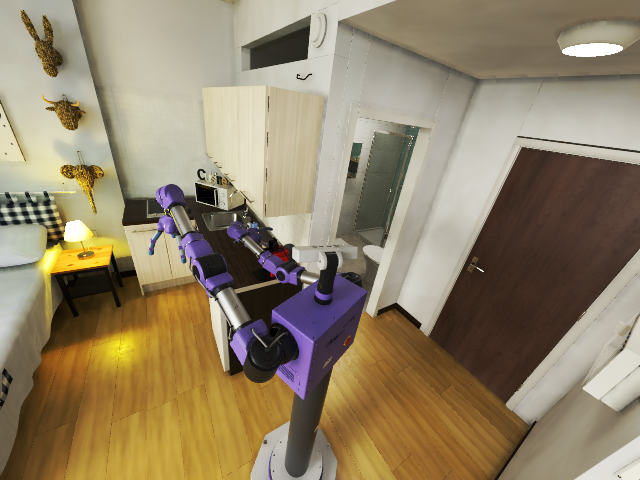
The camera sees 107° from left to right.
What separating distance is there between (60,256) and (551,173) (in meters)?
4.081

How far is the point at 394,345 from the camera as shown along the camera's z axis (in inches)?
97.60

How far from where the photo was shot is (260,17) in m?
1.886

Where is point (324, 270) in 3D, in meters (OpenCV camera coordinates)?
(0.015, 0.101, 0.793)

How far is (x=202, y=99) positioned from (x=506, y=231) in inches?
125.12

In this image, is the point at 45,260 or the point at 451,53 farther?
the point at 45,260

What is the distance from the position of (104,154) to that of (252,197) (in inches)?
71.04

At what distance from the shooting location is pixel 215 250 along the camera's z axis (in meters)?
1.983

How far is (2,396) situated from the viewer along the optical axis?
1.279 meters

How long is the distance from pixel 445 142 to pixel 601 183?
0.996m

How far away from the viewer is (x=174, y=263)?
2.631 m

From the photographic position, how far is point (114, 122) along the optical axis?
2294mm

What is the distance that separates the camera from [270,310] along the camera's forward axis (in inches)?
73.70

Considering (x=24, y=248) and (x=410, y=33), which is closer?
(x=410, y=33)

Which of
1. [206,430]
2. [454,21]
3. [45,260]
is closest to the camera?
[454,21]

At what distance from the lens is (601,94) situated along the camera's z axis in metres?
1.391

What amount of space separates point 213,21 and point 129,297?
9.696ft

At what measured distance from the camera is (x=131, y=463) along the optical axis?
144.2 cm

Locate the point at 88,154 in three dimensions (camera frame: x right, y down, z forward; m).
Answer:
(-2.139, -0.790, 2.203)

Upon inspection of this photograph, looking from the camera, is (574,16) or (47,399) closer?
(574,16)

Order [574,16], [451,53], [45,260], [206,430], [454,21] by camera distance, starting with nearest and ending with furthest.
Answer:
[574,16] < [454,21] < [451,53] < [206,430] < [45,260]

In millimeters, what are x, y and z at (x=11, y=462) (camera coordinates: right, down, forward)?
(-1786, 1288, 1380)

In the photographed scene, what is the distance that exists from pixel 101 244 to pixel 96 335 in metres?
0.982
